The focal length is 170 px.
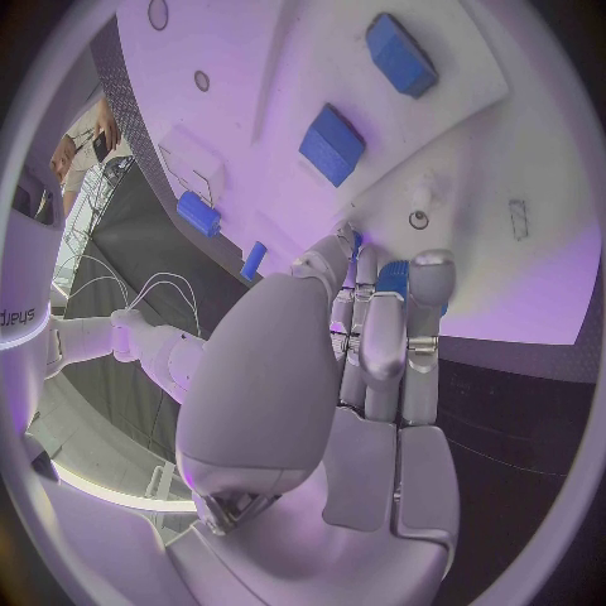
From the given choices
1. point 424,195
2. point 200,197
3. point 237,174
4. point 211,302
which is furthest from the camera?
point 211,302

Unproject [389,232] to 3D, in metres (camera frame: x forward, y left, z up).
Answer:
(0.103, -0.056, 0.038)

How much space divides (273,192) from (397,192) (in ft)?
0.312

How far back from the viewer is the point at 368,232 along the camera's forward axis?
11.4 cm

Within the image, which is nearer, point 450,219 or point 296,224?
point 450,219

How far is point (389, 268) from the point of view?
0.126 meters

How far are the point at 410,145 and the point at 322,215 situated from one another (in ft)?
0.249

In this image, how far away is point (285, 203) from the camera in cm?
13.2

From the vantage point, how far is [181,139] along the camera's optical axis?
104 mm

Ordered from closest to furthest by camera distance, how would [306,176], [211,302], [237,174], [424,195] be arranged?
[424,195] < [306,176] < [237,174] < [211,302]

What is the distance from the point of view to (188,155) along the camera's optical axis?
0.362 feet

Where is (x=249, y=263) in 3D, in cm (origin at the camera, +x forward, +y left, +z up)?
(18.7, 6.5, 3.8)

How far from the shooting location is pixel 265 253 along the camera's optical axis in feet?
0.645

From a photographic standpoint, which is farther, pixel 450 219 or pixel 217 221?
pixel 217 221

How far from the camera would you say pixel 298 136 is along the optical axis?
0.073 m

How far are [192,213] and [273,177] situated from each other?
15.6 centimetres

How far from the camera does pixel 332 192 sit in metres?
0.095

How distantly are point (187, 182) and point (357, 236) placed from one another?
0.192 metres

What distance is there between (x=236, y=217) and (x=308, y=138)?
176 mm

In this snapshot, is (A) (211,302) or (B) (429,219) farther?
(A) (211,302)

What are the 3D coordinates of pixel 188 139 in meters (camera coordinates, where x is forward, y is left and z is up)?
(0.107, 0.107, 0.121)

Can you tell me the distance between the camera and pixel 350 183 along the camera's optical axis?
82mm

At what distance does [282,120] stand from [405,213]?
81mm
